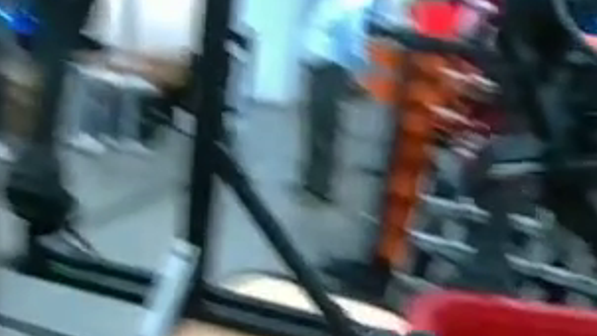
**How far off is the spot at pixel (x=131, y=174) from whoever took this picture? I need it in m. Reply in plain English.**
The spot at pixel (x=131, y=174) is at a depth of 4.47 m.

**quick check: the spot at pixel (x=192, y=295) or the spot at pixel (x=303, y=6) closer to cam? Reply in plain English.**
Of the spot at pixel (x=192, y=295) and the spot at pixel (x=303, y=6), the one in front from the camera's view is the spot at pixel (x=192, y=295).

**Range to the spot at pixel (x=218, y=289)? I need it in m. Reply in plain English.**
The camera is separated from the spot at pixel (x=218, y=289) by 0.88 m.

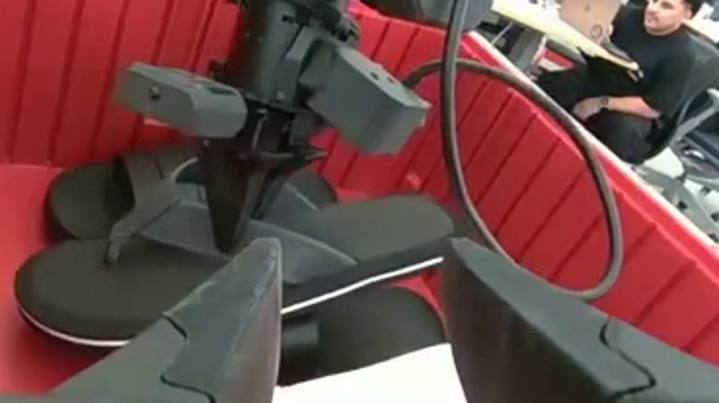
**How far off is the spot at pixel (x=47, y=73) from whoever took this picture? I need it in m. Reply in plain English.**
The spot at pixel (x=47, y=73) is at a depth of 0.47 m.

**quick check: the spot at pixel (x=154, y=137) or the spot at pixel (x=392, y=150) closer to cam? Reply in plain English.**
Of the spot at pixel (x=154, y=137) and the spot at pixel (x=392, y=150), the one in front from the camera's view is the spot at pixel (x=392, y=150).

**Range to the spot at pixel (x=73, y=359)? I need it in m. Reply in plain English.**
The camera is separated from the spot at pixel (x=73, y=359) by 0.39 m.

